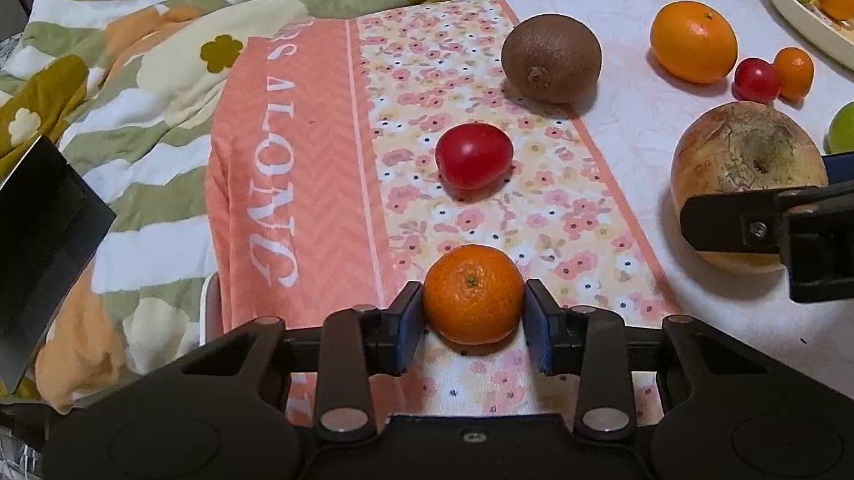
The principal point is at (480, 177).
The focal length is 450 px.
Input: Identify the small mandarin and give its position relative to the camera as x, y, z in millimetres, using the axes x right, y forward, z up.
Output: 0, 137, -32
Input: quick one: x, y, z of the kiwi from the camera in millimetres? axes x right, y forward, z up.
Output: 37, 213, 67
